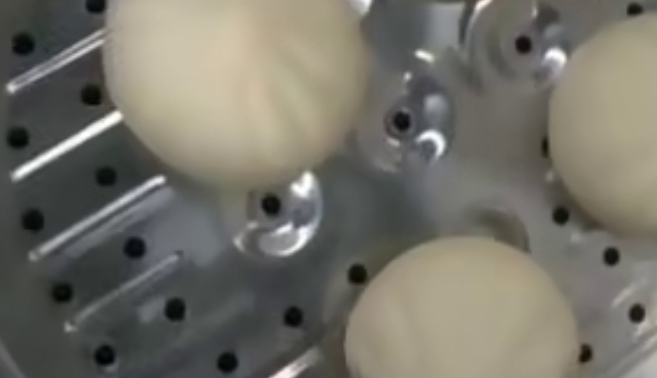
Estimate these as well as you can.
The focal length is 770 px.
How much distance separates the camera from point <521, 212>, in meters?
about 0.249 meters
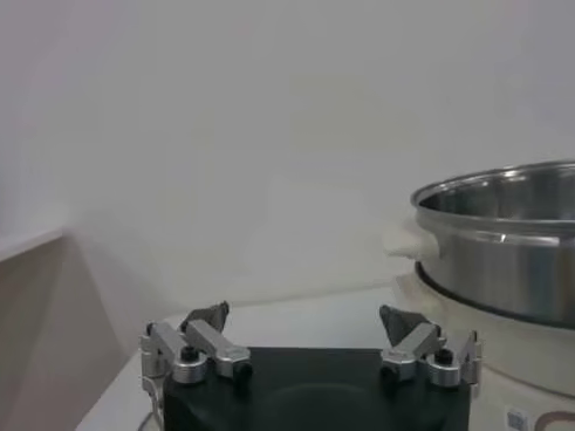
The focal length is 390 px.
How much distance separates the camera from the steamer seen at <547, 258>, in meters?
about 0.253 meters
